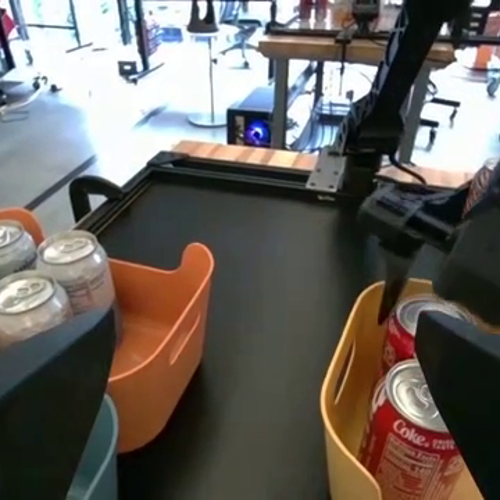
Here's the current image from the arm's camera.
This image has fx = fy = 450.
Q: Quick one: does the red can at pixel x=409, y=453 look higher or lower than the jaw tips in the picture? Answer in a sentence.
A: In the picture, the red can at pixel x=409, y=453 appears lower than the jaw tips.
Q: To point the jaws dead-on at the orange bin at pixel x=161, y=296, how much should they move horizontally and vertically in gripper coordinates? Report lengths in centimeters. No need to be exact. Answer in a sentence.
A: Aligning the claw with the orange bin at pixel x=161, y=296 in the gripper's own frame takes 8 centimeters to the left and 16 centimeters down.
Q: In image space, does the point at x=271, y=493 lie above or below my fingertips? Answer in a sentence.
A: The point at x=271, y=493 appears below the fingertips in the shot.
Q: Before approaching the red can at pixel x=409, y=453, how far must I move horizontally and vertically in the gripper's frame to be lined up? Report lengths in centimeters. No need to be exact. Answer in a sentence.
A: To line the gripper up with the red can at pixel x=409, y=453 in its own frame, it should move 10 centimeters to the right and 15 centimeters down.
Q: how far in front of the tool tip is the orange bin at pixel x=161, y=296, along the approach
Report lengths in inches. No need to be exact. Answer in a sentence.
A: Measured along the approach axis, the fingertips are short of the orange bin at pixel x=161, y=296 by 14 inches.
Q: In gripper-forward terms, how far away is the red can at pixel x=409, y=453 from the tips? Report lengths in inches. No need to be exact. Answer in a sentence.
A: Ignoring sideways offset, the red can at pixel x=409, y=453 is ahead of the fingertips along the gripper's pointing direction by 5 inches.
